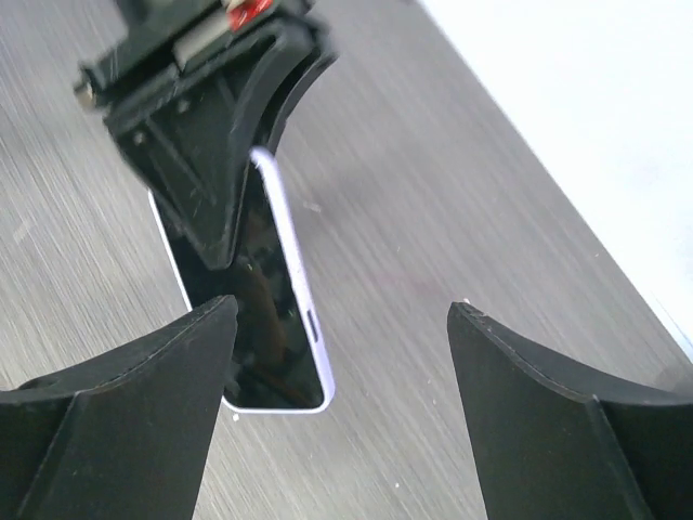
- Is the spot at (172, 360) farther from the camera than the spot at (166, 267), or is it the other way around?
- The spot at (166, 267) is more distant.
- The spot at (166, 267) and the spot at (134, 368): distance? No need to be exact.
- Looks like 0.38 m.
- So is the spot at (559, 179) further from the camera than 0.3 m, would you say? Reply YES or NO.
- YES
